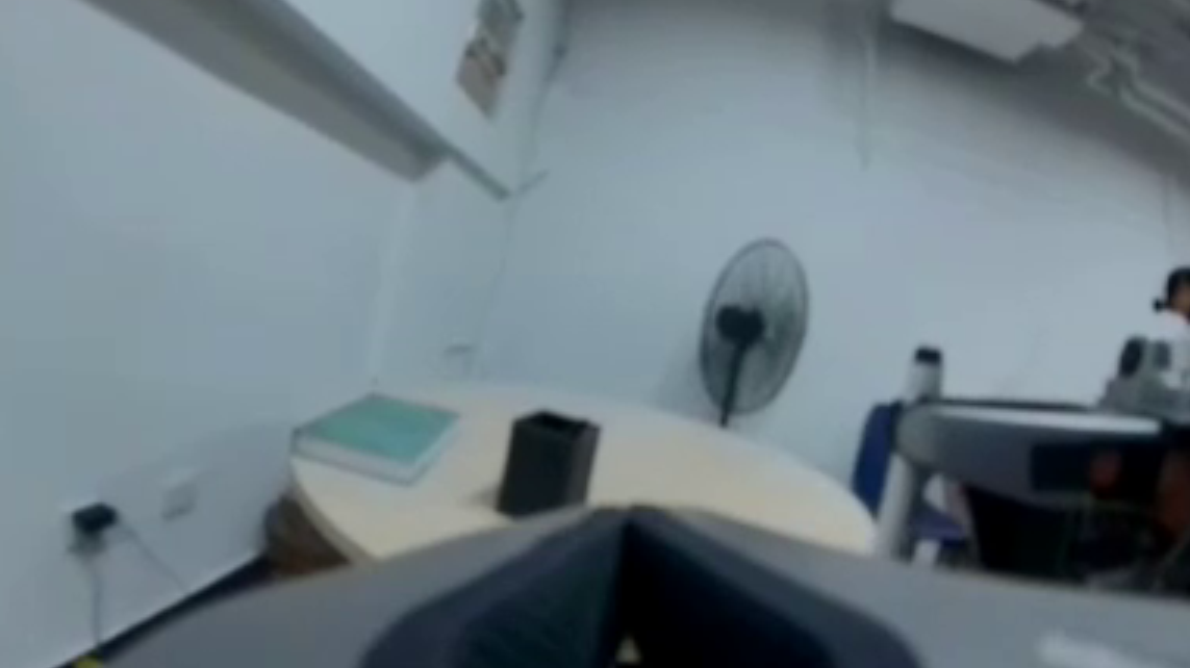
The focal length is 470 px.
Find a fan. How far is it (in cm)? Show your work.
Position in the image: (757, 316)
Edges: (740, 410), (768, 240)
Size in pixels = √((768 - 740)² + (410 - 240)²) = 172 px
Actual size ≈ 78.7 cm
Distance = focal length × actual size / size in pixels = 470 × 78.7 / 172 = 215.1 cm
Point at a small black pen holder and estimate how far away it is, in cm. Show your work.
Position in the image: (548, 460)
Edges: (508, 460), (588, 476)
Size in pixels = √((588 - 508)² + (476 - 460)²) = 82 px
Actual size ≈ 9.4 cm
Distance = focal length × actual size / size in pixels = 470 × 9.4 / 82 = 53.9 cm
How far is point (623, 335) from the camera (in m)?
2.25
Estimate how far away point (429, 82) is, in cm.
132.8
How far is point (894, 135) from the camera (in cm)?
228.2
